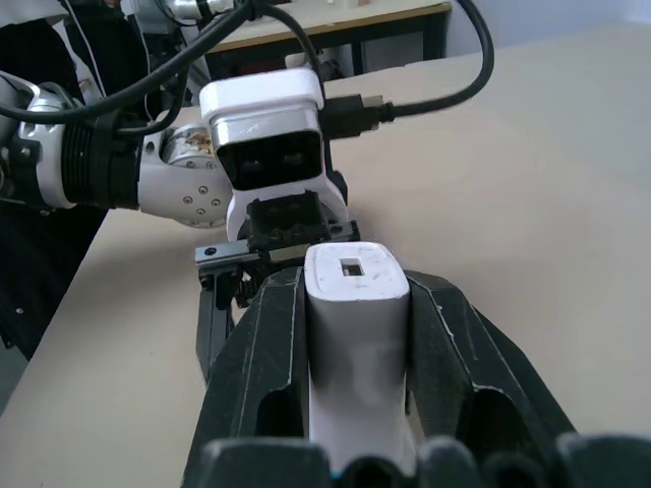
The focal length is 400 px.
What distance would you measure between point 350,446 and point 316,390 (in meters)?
0.02

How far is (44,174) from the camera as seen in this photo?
0.23 meters

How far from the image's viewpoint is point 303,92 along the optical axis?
14.5cm

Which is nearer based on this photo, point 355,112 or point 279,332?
point 279,332

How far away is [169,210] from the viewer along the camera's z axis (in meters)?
0.26

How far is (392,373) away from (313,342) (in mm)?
19

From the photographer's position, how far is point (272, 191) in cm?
19.0

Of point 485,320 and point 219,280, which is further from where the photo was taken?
point 219,280

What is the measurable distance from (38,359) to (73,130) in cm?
13.5

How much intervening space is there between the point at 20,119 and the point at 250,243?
0.416 feet

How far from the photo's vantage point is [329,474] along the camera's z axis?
0.05 meters

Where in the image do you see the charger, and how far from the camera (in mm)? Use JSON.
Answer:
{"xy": [356, 337], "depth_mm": 82}

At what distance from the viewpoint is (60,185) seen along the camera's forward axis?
238mm

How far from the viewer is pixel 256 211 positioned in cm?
18.6

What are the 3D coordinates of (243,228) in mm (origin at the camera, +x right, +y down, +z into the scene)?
(-37, -7, 195)

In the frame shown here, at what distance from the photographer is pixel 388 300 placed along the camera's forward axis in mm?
79

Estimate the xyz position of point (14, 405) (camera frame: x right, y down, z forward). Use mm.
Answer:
(-159, 84, 206)

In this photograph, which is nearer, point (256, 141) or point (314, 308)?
point (314, 308)
